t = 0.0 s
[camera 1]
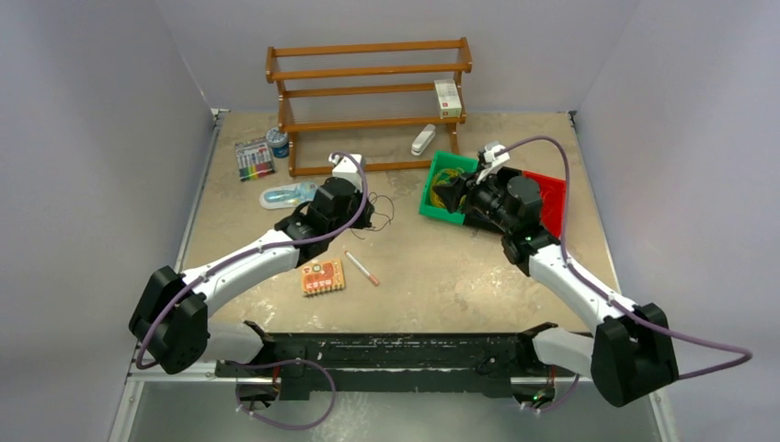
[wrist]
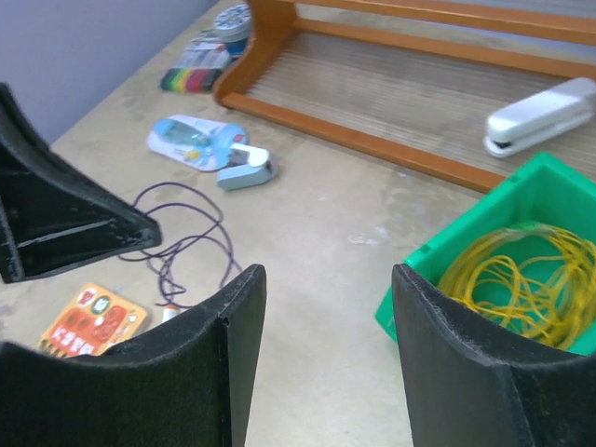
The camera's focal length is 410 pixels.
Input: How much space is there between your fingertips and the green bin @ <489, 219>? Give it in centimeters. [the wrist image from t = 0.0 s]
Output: About 20.2 cm from the green bin @ <489, 219>.
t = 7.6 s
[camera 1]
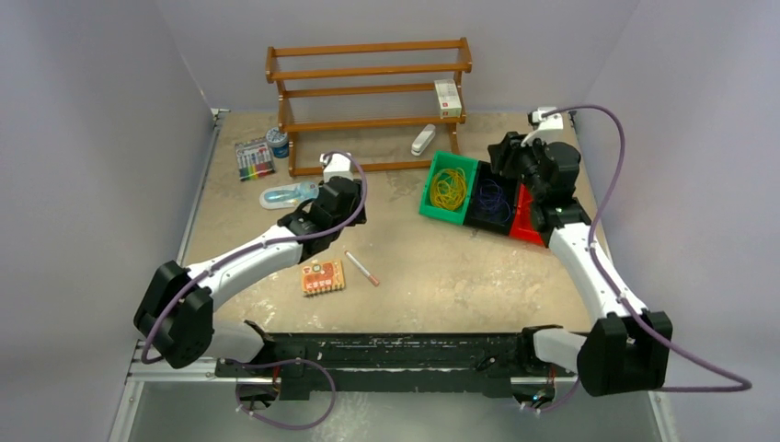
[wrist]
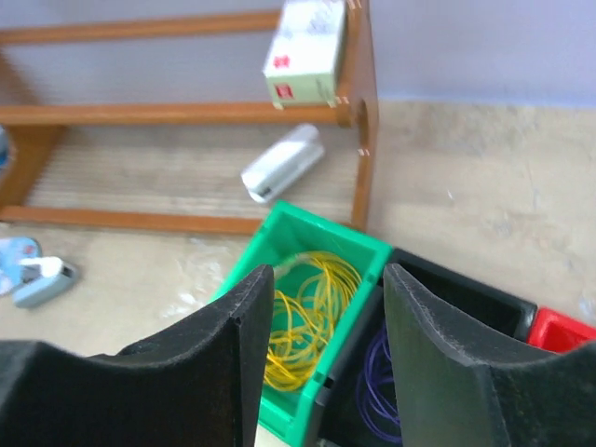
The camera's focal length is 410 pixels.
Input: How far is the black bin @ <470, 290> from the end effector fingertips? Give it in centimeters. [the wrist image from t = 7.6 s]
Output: It measures 20.8 cm.
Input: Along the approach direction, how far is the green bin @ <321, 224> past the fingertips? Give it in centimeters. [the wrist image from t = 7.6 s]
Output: Approximately 15.3 cm.
